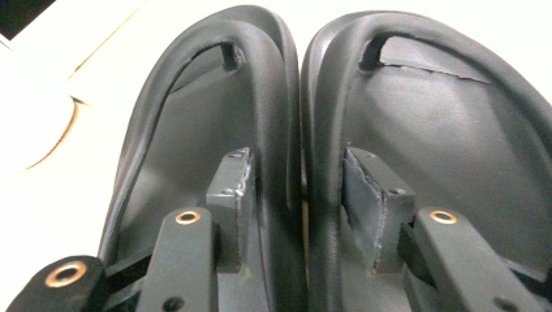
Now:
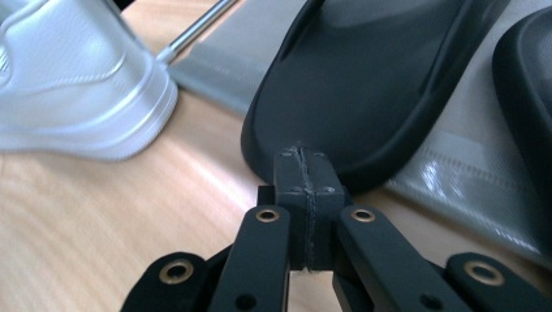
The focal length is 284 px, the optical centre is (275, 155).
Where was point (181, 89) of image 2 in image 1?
[76, 101]
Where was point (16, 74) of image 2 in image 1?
out of view
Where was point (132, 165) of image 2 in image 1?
[32, 174]
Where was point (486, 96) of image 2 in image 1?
hidden
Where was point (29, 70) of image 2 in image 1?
out of view
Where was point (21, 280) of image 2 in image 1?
out of view
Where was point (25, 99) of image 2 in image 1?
out of view
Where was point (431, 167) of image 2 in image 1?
hidden
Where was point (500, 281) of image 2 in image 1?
on the gripper
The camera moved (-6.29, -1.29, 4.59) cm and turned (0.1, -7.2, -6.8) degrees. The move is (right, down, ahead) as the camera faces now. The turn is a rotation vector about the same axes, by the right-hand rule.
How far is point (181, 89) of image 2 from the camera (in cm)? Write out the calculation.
Same point in image 1: (76, 101)
Lens distortion: small
Corrected for the turn = (76, 101) rotated by (-0.1, 7.2, 6.8) degrees = (132, 86)
Shift in x = 132 - 181 = -49 px
Pixels from centre = 132 - 275 = -143 px
Depth = (focal length · move right - pixels from centre · move ahead) / shift = (284 · (-6.29) - (-143) · 4.59) / (-49) = (-1786.36 - (-656.37)) / (-49) = -1129.99 / (-49) = 23.1 cm
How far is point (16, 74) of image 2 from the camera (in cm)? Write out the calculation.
Same point in image 1: out of view, so can't triangulate
Estimated depth ≈ 14.7 cm
